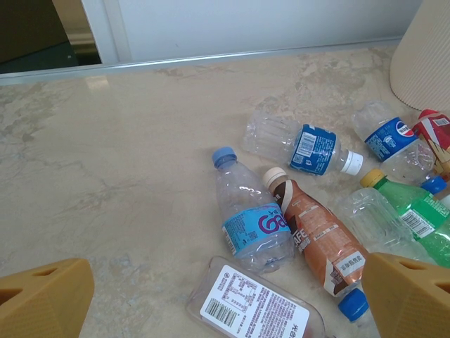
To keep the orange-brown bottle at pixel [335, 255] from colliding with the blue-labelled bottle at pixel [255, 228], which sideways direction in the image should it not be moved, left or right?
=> Left
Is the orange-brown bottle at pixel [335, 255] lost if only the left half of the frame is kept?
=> Yes
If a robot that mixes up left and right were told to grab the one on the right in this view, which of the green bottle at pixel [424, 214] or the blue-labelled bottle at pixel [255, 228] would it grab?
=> The blue-labelled bottle
